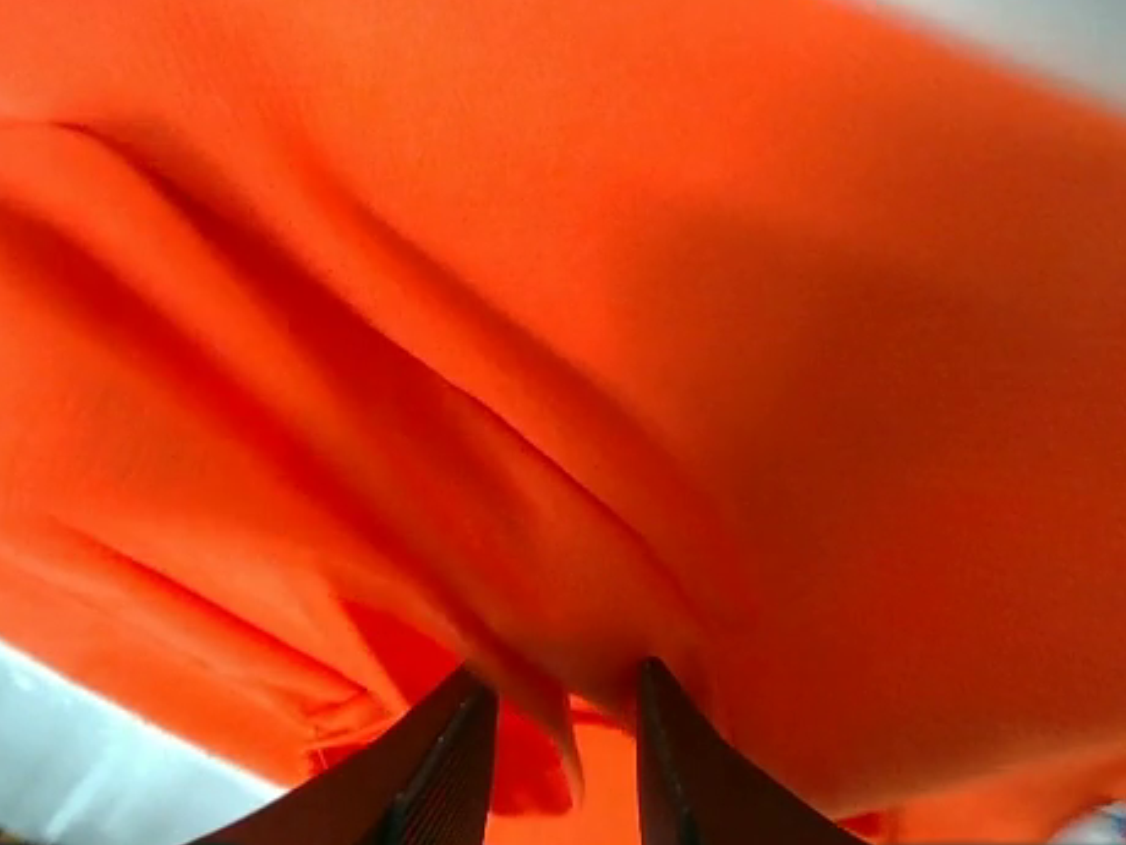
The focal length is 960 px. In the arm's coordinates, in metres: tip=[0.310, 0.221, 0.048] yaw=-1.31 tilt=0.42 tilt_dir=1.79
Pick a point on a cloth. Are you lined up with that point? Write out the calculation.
Cloth: pixel (316, 334)
Going straight down, the gripper lands at: (598, 611)
Gap right in the image: about -0.055 m
Gap up in the image: about 0.031 m
Image right, in the arm's axes = (cos(yaw), sin(yaw)) = (cos(-1.31), sin(-1.31)) = (0.258, -0.966)
Image up, in the arm's axes = (-sin(yaw), cos(yaw)) = (0.966, 0.258)
Move = gap right * image right + gap up * image up = -0.055 * (0.258, -0.966) + 0.031 * (0.966, 0.258) = (0.016, 0.061) m
Target = tip + move = (0.310, 0.221) + (0.016, 0.061) = (0.326, 0.282) m
Distance to move = sqrt(0.016^2 + 0.061^2) = 0.063 m
Lined up (within 0.02 m)? 0.063 >= 0.02, so no
